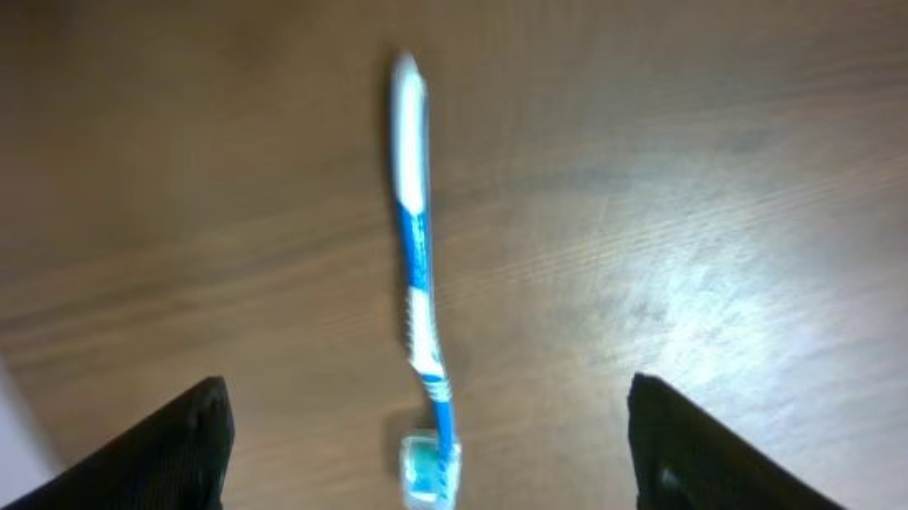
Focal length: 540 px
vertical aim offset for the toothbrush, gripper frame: Down by 11.3 cm.
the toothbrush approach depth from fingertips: 9.0 cm.
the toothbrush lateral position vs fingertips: Right by 0.5 cm.
